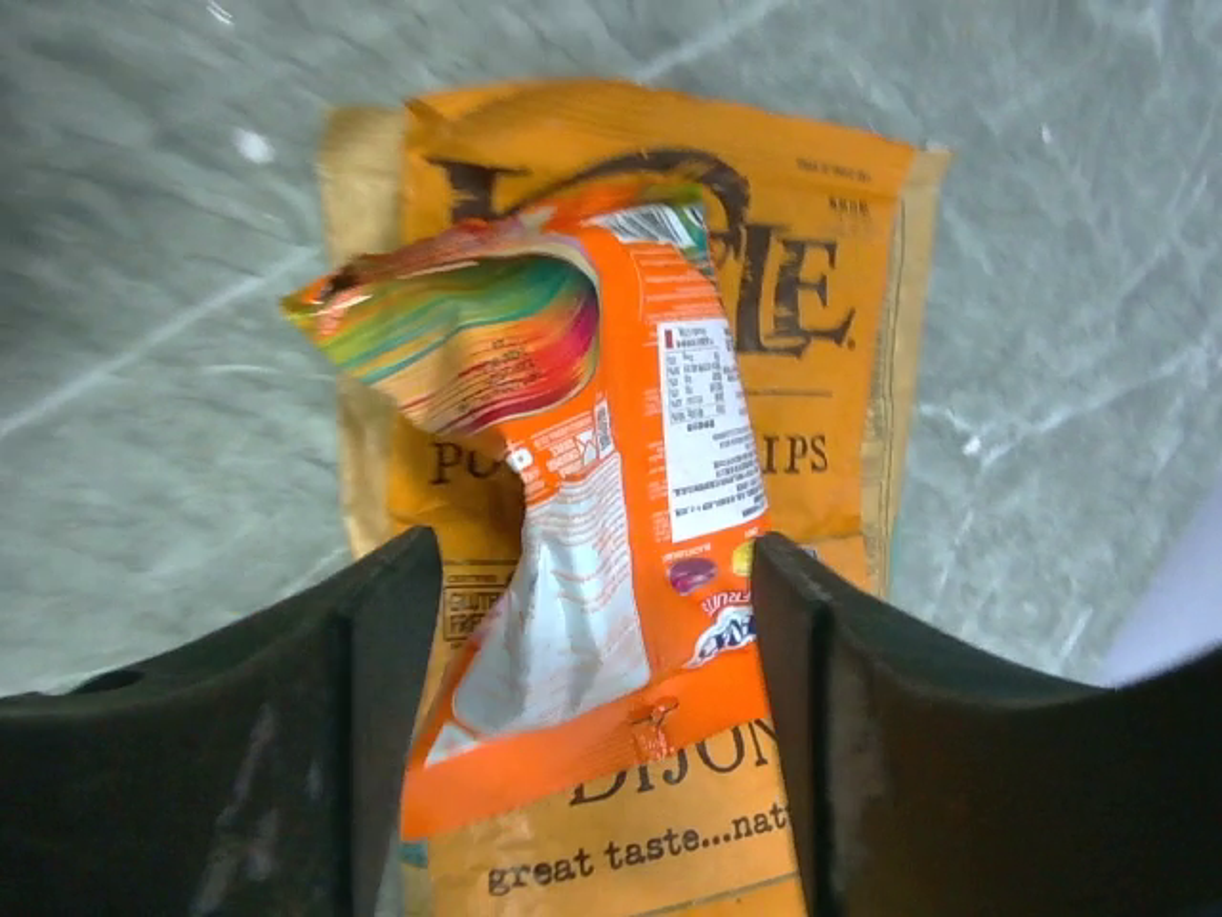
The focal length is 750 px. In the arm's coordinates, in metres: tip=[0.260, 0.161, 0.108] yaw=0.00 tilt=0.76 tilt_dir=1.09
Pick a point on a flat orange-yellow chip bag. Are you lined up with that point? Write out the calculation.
Flat orange-yellow chip bag: pixel (821, 251)
Where the gripper would land if lowered vertically: (489, 443)
Gap right in the image ≈ 0.114 m
Gap up in the image ≈ 0.060 m
Image right, in the arm's axes = (cos(yaw), sin(yaw)) = (cos(0.00), sin(0.00)) = (1.000, 0.000)
Image up, in the arm's axes = (-sin(yaw), cos(yaw)) = (0.000, 1.000)
Move = gap right × image right + gap up × image up = 0.114 × (1.000, 0.000) + 0.060 × (0.000, 1.000) = (0.114, 0.060) m
New position = tip + move = (0.260, 0.161) + (0.114, 0.060) = (0.374, 0.221) m
Length of the move = √(0.114² + 0.060²) = 0.129 m
Lined up (within 0.02 m)? 0.129 ≥ 0.02, so no
